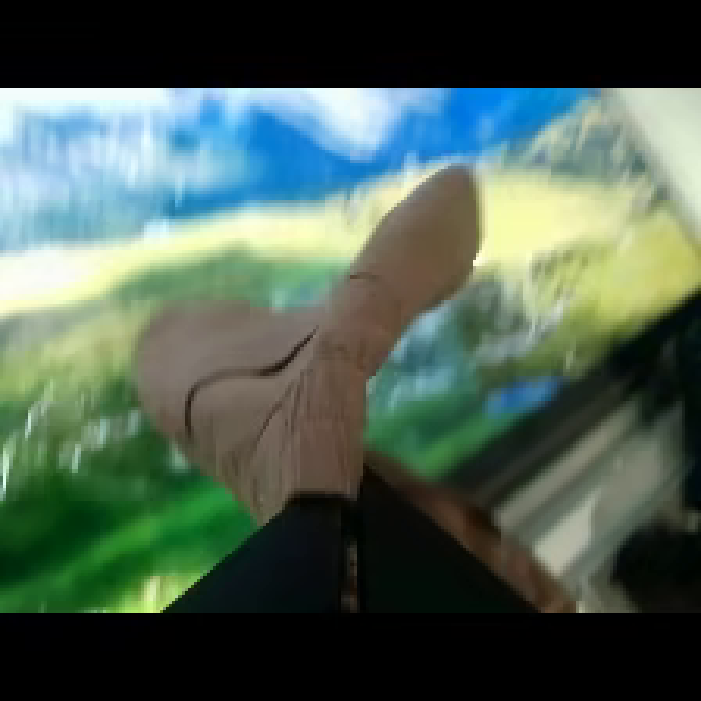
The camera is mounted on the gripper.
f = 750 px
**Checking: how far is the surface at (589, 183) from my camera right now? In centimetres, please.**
91.3

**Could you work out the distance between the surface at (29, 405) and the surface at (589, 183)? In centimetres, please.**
69.1

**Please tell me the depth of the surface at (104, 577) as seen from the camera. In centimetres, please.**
56.3

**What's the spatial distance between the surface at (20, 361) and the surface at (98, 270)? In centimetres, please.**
9.9

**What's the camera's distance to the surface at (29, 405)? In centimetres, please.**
56.9

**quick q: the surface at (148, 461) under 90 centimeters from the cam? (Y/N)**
Y.

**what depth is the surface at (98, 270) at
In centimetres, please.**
61.9

